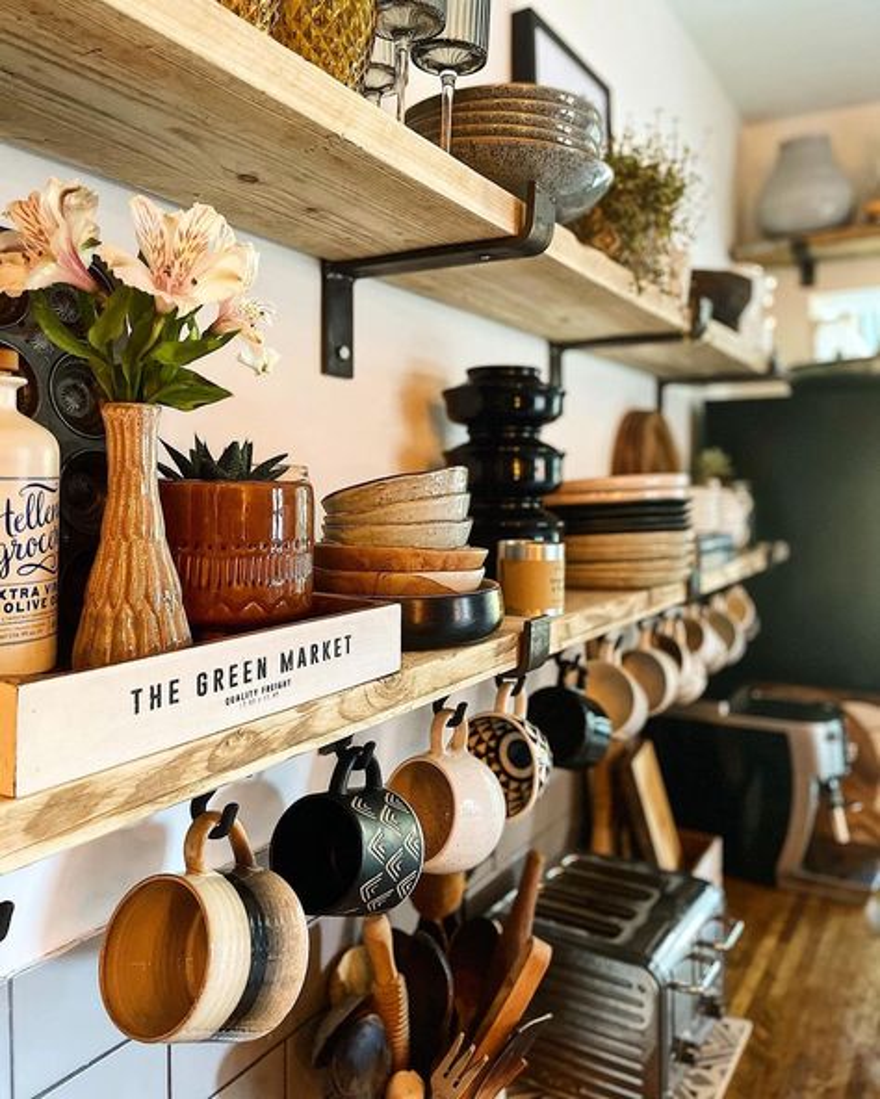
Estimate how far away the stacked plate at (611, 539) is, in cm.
137.5
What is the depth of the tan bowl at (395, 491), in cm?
85.3
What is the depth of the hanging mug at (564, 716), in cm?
127.7
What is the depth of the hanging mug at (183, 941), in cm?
69.9
